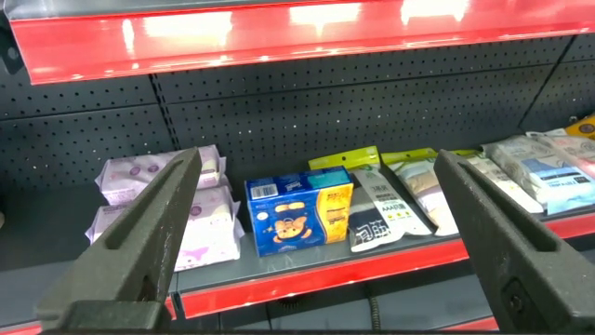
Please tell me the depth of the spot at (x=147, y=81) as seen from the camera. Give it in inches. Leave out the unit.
21.1
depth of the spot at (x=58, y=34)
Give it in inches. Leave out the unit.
8.0
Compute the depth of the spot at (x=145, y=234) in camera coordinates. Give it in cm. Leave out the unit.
8.4
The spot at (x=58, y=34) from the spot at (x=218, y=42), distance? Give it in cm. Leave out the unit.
10.8
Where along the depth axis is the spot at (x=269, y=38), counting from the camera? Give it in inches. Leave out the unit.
8.9
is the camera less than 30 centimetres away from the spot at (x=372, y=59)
No
